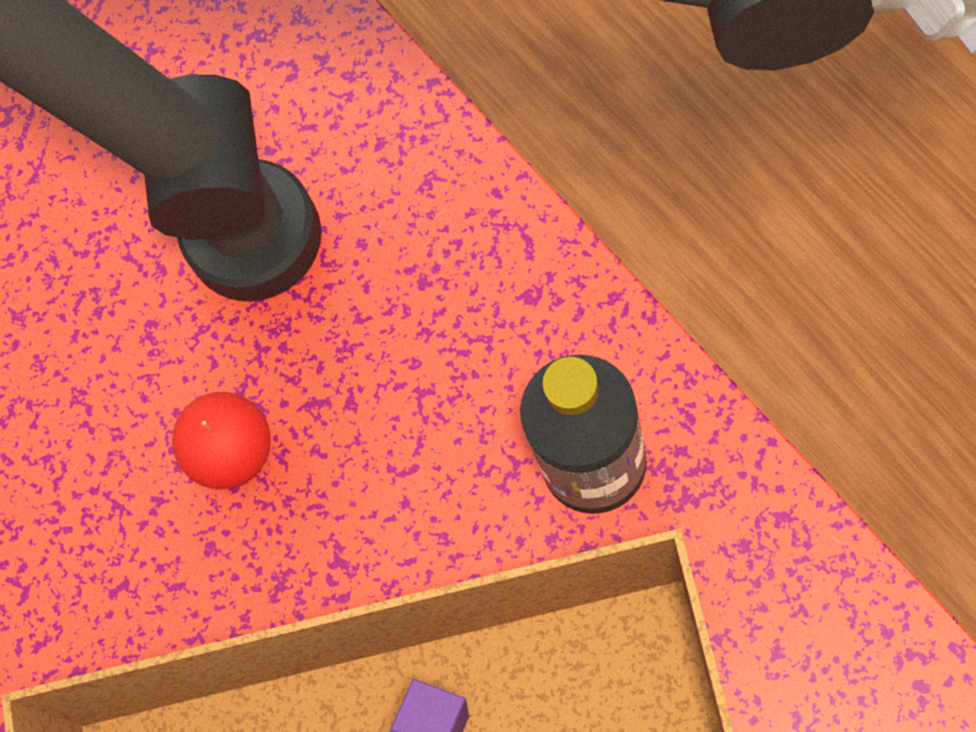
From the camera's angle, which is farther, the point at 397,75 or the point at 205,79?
the point at 397,75

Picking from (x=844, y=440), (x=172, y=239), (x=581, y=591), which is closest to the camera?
(x=581, y=591)

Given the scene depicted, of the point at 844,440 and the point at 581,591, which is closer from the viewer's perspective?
the point at 581,591

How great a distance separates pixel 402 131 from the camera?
1221mm

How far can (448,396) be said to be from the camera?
115.4 centimetres

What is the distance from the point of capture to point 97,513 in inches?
45.73

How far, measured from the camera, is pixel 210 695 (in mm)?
1108

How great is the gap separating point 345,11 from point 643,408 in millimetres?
370

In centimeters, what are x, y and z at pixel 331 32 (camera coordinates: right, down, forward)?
(-11.2, -23.9, 125.5)

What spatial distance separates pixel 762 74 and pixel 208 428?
3.401 ft

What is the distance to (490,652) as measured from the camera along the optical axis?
1.09 meters

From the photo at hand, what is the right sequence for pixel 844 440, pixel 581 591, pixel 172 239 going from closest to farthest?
pixel 581 591 < pixel 172 239 < pixel 844 440

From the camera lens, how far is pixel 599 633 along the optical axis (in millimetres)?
1087

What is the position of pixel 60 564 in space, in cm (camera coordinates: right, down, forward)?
(-28.2, 13.1, 115.3)

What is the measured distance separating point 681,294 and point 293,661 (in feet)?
2.98

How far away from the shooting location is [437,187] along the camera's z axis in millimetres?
1204

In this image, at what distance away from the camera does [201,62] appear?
4.140 feet

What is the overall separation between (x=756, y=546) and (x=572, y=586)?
0.13 meters

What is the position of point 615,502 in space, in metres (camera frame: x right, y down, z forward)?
(0.080, 0.086, 1.099)

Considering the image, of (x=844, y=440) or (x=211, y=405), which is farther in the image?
(x=844, y=440)

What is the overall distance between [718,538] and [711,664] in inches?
6.12

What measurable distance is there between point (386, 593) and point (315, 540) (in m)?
0.06

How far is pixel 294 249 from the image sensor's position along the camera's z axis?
1165 millimetres
